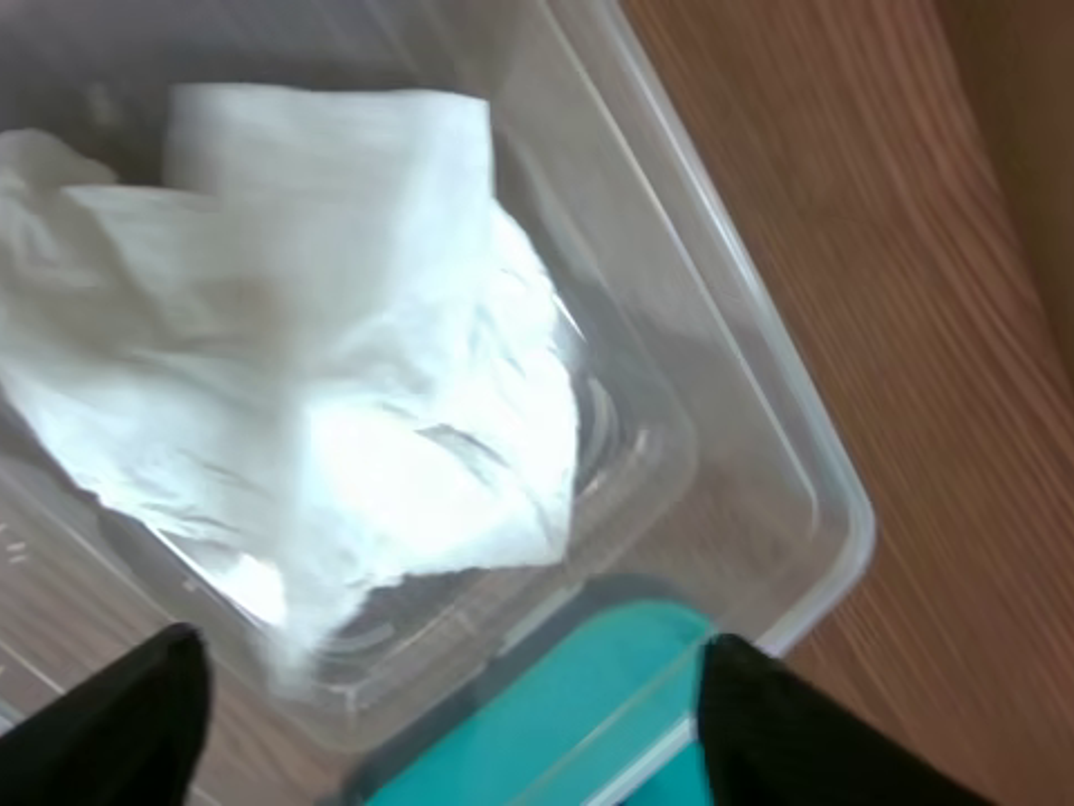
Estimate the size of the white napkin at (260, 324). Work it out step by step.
Physical span: about 17.2 cm
Edge pixels: (177, 91), (361, 603)
Apparent span = sqrt((361 - 177)^2 + (603 - 91)^2) = 544 px
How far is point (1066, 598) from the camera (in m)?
0.39
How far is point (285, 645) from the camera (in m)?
0.27
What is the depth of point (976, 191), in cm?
30.4
